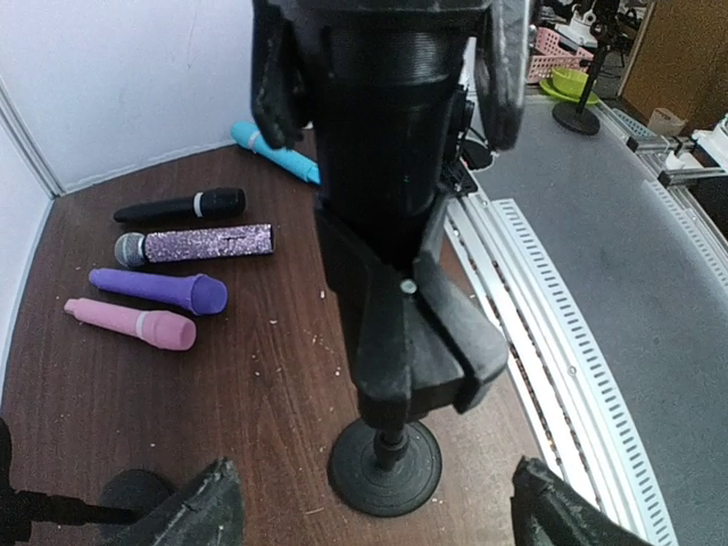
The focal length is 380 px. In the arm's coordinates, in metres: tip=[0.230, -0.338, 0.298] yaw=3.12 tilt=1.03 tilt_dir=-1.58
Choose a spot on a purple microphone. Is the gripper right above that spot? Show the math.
Purple microphone: at (200, 295)
Spot straight below the gripper: (386, 507)
Gap right in the picture: about -0.215 m
Gap up in the picture: about 0.219 m
Picture right, in the arm's axes = (cos(yaw), sin(yaw)) = (cos(3.12), sin(3.12)) = (-1.000, 0.022)
Picture up, in the arm's axes = (-sin(yaw), cos(yaw)) = (-0.022, -1.000)
Move = gap right * picture right + gap up * picture up = -0.215 * (-1.000, 0.022) + 0.219 * (-0.022, -1.000) = (0.210, -0.224) m
Target = tip + move = (0.230, -0.338) + (0.210, -0.224) = (0.440, -0.562) m
Length of the move = sqrt(0.210^2 + (-0.224)^2) = 0.307 m
Lined up (within 0.02 m)? 0.307 >= 0.02, so no
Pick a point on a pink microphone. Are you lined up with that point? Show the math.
Pink microphone: at (163, 329)
Spot straight below the gripper: (386, 507)
Gap right in the picture: about -0.253 m
Gap up in the picture: about 0.172 m
Picture right, in the arm's axes = (cos(yaw), sin(yaw)) = (cos(3.12), sin(3.12)) = (-1.000, 0.022)
Picture up, in the arm's axes = (-sin(yaw), cos(yaw)) = (-0.022, -1.000)
Move = gap right * picture right + gap up * picture up = -0.253 * (-1.000, 0.022) + 0.172 * (-0.022, -1.000) = (0.249, -0.178) m
Target = tip + move = (0.230, -0.338) + (0.249, -0.178) = (0.479, -0.516) m
Length of the move = sqrt(0.249^2 + (-0.178)^2) = 0.306 m
Lined up (within 0.02 m)? 0.306 >= 0.02, so no
